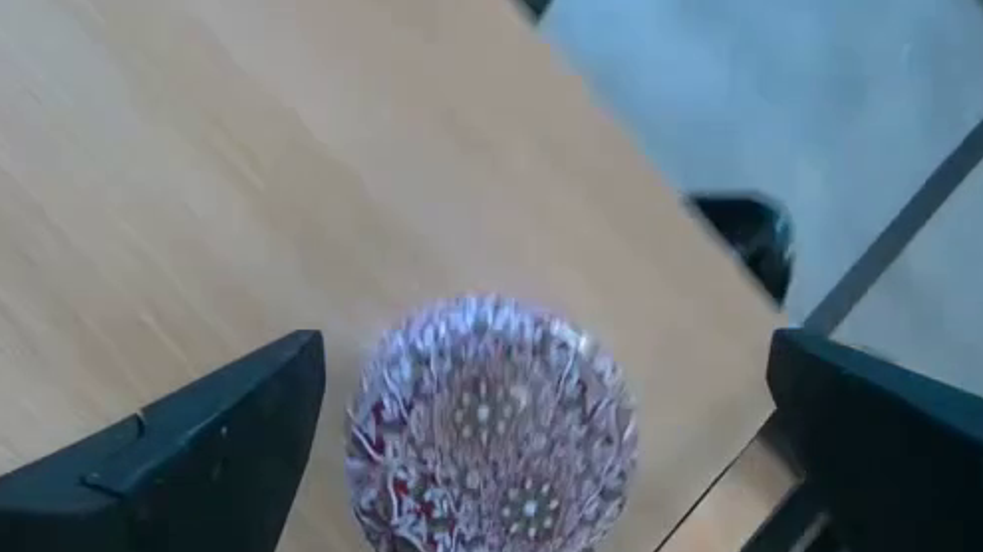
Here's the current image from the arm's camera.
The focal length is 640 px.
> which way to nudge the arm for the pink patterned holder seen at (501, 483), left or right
Left
